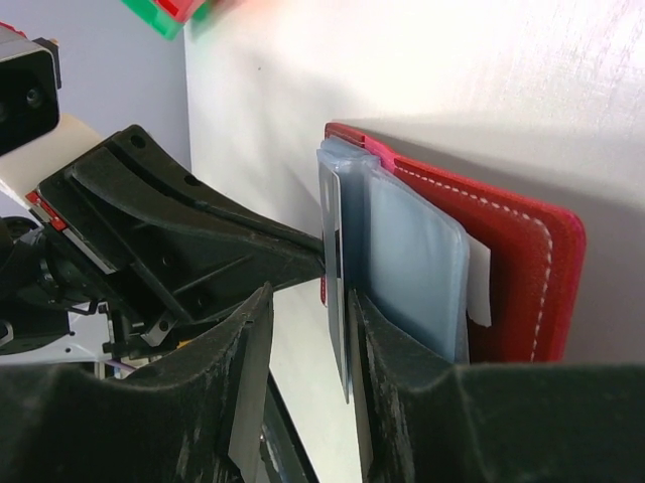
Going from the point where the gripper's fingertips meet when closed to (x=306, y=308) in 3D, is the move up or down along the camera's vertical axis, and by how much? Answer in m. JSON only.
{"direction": "down", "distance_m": 0.025}

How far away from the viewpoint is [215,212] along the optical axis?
0.197 metres

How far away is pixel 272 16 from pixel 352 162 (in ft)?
0.605

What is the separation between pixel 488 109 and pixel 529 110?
14 mm

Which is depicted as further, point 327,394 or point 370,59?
point 327,394

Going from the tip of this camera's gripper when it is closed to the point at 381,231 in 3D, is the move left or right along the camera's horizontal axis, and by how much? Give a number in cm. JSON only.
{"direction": "right", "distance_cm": 2.3}

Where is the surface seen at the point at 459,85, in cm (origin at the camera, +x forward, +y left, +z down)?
(12.3, -4.2, -5.0)

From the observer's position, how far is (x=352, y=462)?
0.777 feet

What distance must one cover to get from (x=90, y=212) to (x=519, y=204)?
0.179 metres

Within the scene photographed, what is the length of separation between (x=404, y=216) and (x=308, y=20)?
0.506ft

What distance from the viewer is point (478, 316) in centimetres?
9.7

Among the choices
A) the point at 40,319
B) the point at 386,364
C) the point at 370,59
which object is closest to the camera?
the point at 386,364

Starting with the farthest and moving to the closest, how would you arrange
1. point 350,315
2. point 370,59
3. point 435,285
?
1. point 370,59
2. point 350,315
3. point 435,285

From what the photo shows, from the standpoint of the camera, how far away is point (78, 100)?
593mm

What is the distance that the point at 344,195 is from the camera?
0.420 feet

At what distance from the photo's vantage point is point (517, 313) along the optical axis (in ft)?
0.295

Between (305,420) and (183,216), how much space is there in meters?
0.202

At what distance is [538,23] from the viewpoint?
97mm

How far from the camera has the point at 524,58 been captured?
0.334 ft

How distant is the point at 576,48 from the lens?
0.295 feet

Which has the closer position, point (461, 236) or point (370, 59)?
point (461, 236)

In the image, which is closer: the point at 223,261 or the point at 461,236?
the point at 461,236

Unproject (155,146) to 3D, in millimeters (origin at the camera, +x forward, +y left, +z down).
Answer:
(203, 87, -50)

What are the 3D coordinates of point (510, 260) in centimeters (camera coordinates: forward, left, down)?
(9.0, -4.2, 0.4)

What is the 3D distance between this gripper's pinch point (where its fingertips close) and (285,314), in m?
0.172

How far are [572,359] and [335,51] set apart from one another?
16.2cm

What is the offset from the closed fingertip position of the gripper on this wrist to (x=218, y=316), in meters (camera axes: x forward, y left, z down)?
(0.059, 0.050, 0.019)
